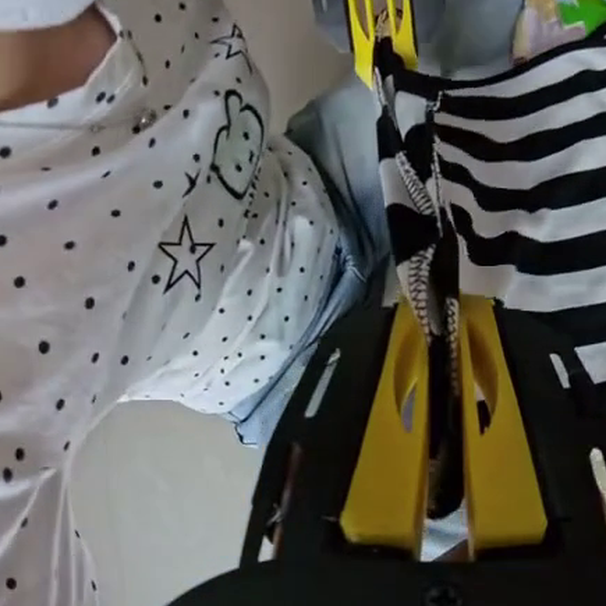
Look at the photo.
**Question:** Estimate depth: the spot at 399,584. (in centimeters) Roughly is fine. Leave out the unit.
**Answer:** 5

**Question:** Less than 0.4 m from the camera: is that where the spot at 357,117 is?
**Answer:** No

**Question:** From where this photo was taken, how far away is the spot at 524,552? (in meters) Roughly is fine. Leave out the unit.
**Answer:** 0.05

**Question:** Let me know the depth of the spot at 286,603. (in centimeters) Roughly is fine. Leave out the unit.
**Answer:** 5

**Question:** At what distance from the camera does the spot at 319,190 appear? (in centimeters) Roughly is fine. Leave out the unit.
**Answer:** 52

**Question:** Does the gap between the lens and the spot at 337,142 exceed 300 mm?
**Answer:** Yes

